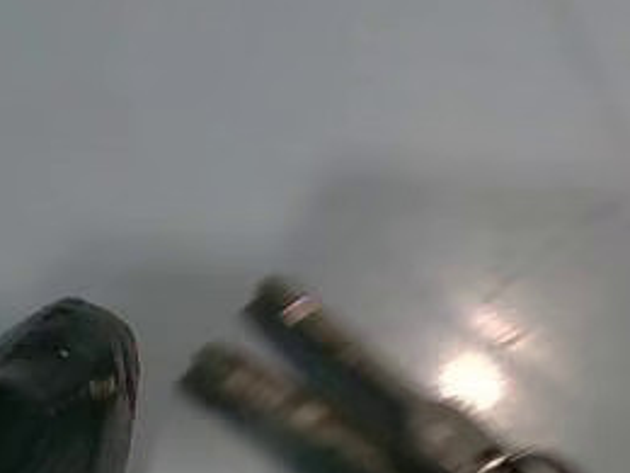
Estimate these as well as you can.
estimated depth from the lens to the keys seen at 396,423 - 11.0cm
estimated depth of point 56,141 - 12.7cm
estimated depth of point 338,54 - 14.6cm
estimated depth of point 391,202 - 13.2cm
